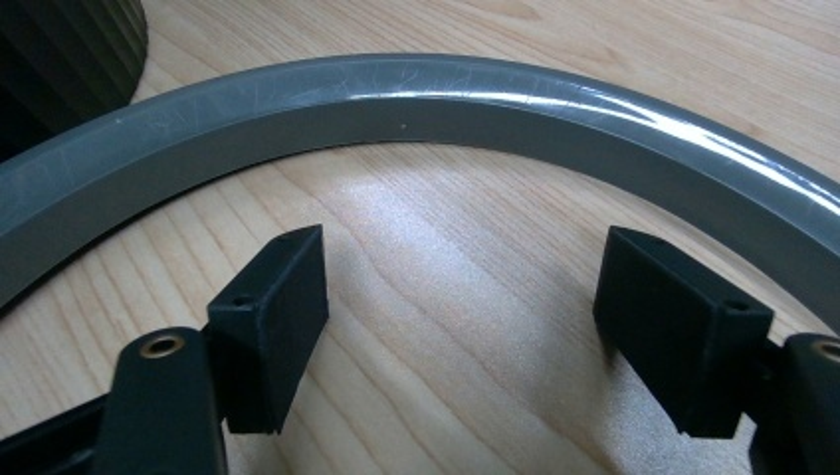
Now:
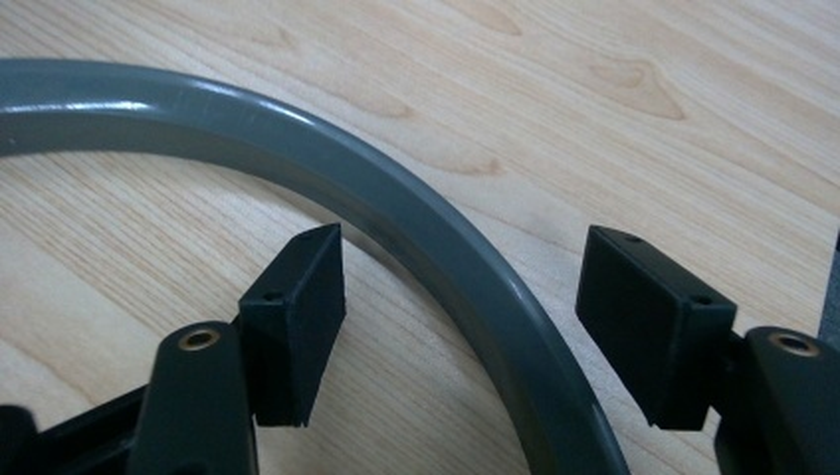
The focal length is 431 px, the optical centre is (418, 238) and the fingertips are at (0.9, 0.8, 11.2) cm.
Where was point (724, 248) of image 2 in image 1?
out of view
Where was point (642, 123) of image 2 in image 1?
out of view
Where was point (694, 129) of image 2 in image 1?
out of view
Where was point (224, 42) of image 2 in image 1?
[557, 57]
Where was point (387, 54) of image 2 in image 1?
[719, 74]
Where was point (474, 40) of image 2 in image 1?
[813, 65]
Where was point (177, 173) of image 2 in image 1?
[534, 167]
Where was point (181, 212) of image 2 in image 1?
[543, 203]
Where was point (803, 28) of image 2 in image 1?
out of view
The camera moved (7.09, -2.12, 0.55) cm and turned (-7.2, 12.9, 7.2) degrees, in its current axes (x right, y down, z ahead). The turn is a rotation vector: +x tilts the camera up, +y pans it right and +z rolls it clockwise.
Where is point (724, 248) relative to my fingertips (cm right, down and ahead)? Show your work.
Match in image 1: out of view, so can't triangulate
Depth by eye ≈ 13.7 cm
Right of the camera = (x − centre x) × depth ÷ focal length = (724 − 418) × 13.7 ÷ 431 = 9.7 cm
Down from the camera = (y − centre y) × depth ÷ focal length = (248 − 238) × 13.7 ÷ 431 = 0.3 cm
Offset = (right, down, depth) − fingertips = (9.7, 0.3, 13.7) − (0.9, 0.8, 11.2) = (8.8, -0.5, 2.5) cm
Would the fingertips close on that exact spot? no
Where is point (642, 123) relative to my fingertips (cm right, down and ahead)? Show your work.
Match in image 1: out of view, so can't triangulate
Depth by eye ≈ 15.3 cm
Right of the camera = (x − centre x) × depth ÷ focal length = (642 − 418) × 15.3 ÷ 431 = 8.0 cm
Down from the camera = (y − centre y) × depth ÷ focal length = (123 − 238) × 15.3 ÷ 431 = -4.1 cm
Offset = (right, down, depth) − fingertips = (8.0, -4.1, 15.3) − (0.9, 0.8, 11.2) = (7.1, -4.9, 4.1) cm
Would the fingertips close on that exact spot? no
